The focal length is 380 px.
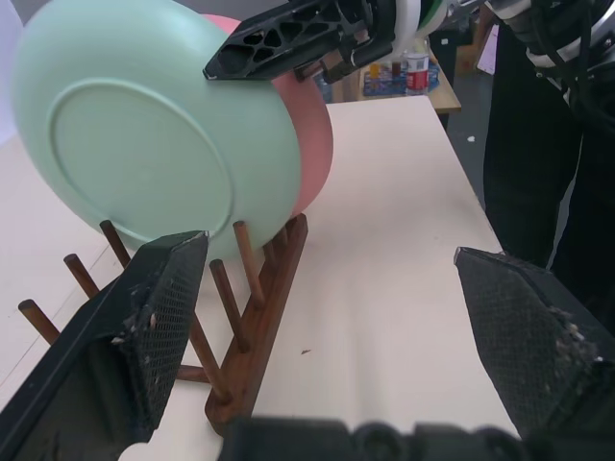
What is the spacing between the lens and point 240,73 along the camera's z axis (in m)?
0.180

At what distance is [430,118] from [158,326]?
54.7 cm

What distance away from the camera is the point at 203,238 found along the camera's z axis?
103 millimetres

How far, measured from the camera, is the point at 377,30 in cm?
18.6

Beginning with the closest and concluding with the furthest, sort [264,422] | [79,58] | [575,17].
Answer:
[264,422] < [79,58] < [575,17]

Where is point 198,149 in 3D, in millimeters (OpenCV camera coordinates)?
(-56, -43, 195)

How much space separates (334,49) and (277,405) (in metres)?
0.207

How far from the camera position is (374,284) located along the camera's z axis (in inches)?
11.86

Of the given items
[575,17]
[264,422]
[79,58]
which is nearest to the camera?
[264,422]

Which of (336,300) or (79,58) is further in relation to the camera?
(336,300)

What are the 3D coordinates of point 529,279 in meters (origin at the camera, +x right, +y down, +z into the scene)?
(0.044, 0.009, 0.074)

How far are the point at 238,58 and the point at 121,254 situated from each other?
14.7 cm

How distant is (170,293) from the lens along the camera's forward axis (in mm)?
74

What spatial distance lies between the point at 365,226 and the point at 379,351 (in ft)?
0.452

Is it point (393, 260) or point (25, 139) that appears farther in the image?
point (393, 260)

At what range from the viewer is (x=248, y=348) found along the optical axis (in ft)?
0.813

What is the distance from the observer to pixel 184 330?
8.4cm

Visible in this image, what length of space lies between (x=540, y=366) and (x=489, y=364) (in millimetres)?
18

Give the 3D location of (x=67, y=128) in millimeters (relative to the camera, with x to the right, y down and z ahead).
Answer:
(-128, -56, 202)

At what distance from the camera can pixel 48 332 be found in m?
0.181

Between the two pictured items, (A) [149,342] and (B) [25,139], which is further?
(B) [25,139]

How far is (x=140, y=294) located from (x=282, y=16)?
15.5 centimetres

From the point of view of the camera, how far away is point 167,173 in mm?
208
